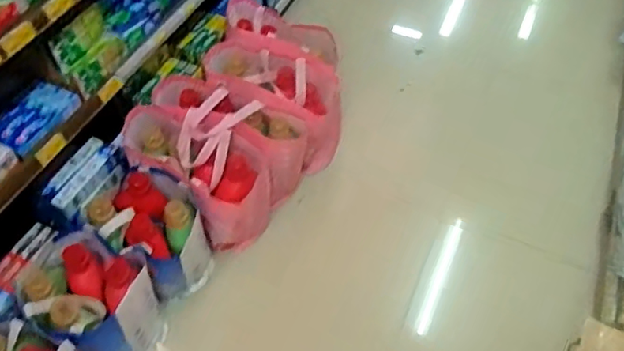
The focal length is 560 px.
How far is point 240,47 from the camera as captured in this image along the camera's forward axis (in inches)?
75.98

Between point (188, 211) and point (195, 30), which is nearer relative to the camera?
point (188, 211)

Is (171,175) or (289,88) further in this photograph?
(289,88)

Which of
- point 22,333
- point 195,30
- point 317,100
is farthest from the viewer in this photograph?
point 195,30

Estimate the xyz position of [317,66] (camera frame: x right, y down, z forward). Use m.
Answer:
(0.017, -0.371, 1.897)

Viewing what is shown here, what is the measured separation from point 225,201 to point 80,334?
497 millimetres

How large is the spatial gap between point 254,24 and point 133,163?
74.0 cm

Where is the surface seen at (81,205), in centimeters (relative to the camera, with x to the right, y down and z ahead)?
(-64.1, 8.5, 155.8)

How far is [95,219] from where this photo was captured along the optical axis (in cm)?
152.1

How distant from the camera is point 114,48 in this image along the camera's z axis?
161.3 cm

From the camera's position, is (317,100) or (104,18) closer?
(104,18)

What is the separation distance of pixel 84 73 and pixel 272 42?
642 mm

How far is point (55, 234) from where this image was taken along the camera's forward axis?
151.4 cm

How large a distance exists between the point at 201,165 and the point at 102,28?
18.84 inches

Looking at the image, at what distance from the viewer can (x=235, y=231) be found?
1651mm

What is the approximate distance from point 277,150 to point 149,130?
389mm

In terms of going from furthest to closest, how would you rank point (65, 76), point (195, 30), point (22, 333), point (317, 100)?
point (195, 30) → point (317, 100) → point (65, 76) → point (22, 333)

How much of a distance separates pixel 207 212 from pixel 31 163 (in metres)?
0.463

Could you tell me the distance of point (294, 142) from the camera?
5.482ft

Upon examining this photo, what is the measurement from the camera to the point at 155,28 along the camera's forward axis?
175.3cm

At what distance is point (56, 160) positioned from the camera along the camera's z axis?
162.0 centimetres

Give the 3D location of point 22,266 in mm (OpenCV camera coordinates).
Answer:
(-776, 244, 1499)

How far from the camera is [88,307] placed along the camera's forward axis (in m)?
1.380
